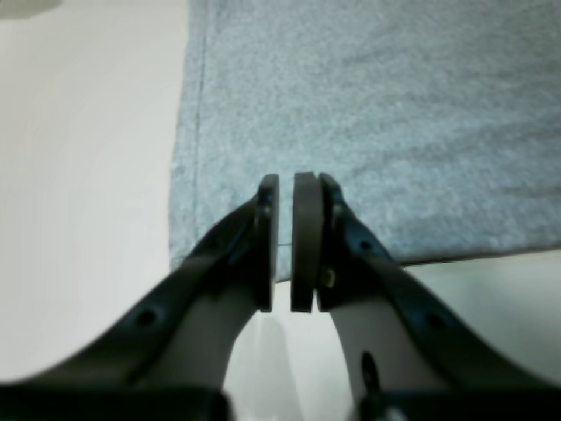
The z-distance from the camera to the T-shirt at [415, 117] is 9 inches.
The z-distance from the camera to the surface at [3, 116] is 11 inches.
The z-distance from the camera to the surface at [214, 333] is 3 inches.
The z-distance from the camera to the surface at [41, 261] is 8 inches.
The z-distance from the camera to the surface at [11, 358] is 7 inches.
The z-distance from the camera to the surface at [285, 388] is 6 inches.
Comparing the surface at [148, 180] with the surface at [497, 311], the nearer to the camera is the surface at [497, 311].
